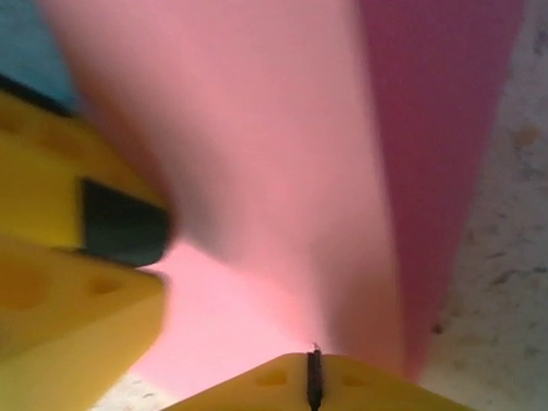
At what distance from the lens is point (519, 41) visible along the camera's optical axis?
0.212ft

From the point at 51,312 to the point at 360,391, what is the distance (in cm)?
4.8

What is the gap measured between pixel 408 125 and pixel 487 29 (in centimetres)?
1.8

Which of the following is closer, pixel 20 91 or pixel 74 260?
pixel 74 260

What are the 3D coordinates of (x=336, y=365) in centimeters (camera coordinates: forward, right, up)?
(8.3, 1.1, -2.7)

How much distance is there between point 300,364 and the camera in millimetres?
85

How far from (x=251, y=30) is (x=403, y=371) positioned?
6.9cm

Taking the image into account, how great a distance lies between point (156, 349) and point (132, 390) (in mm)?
26

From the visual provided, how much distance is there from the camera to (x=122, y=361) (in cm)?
9.2

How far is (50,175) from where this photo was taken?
10.3cm

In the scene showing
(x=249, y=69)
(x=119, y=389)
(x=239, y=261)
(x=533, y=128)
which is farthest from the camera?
(x=119, y=389)

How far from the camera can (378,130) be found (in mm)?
78

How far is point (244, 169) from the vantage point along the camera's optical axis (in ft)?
0.32

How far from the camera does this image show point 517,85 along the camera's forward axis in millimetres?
67

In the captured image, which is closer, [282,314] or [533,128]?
[533,128]

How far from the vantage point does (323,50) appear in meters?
0.08

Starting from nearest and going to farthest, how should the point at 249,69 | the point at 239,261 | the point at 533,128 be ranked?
the point at 533,128
the point at 249,69
the point at 239,261

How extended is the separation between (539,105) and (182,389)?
4.60 inches

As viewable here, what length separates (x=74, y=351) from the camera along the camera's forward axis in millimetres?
79

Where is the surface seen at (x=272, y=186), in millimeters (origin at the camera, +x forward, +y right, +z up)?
(95, 0, 4)

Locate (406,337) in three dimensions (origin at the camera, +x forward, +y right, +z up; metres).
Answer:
(0.090, 0.025, -0.025)

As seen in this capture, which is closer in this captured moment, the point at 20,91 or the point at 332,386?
the point at 332,386
